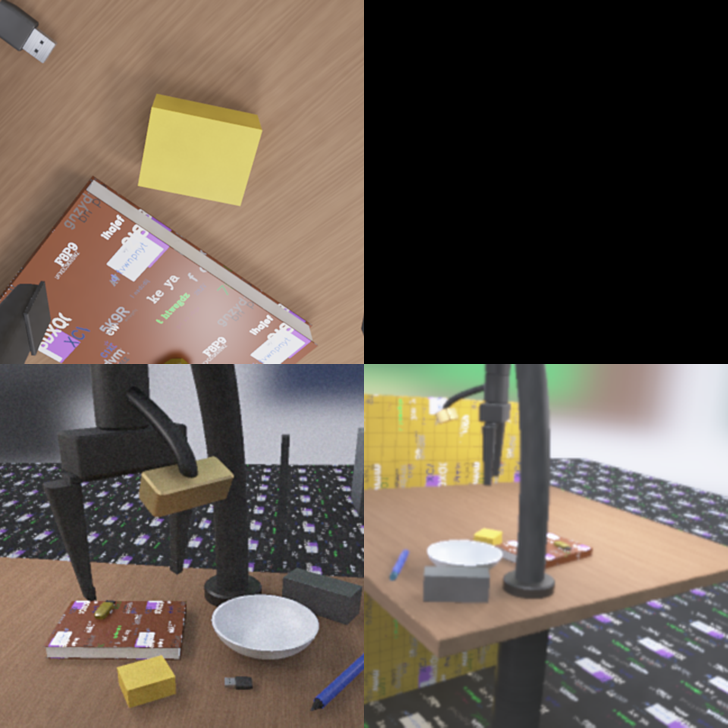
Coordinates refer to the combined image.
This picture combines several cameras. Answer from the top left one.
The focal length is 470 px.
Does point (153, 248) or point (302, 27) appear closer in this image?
point (302, 27)

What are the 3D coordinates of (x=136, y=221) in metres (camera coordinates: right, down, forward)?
(-0.025, 0.022, 0.267)

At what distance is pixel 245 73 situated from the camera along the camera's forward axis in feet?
0.79

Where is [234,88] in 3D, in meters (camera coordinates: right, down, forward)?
(0.027, -0.048, 0.245)

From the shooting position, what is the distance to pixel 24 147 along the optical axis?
0.869 feet

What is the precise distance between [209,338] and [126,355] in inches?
2.20

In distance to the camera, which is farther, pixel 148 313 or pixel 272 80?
pixel 148 313

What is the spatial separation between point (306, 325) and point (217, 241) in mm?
87

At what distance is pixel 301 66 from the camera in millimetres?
238

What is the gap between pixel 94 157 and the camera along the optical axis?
10.45 inches

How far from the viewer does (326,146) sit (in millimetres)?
256

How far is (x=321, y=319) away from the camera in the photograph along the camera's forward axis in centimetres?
30.9

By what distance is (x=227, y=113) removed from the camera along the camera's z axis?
0.24 m

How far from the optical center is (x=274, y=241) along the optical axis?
0.28 m

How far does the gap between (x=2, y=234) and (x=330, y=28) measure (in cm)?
21.9

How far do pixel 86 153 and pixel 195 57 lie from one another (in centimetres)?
8.1
